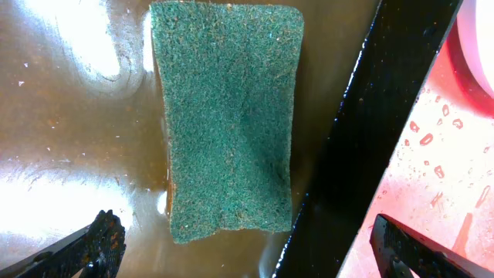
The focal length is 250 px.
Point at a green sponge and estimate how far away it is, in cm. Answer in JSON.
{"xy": [228, 116], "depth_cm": 11.9}
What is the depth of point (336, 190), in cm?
11.6
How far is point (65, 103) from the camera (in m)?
0.107
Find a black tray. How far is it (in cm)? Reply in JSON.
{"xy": [370, 132], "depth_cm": 10.6}
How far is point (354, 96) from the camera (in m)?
0.120
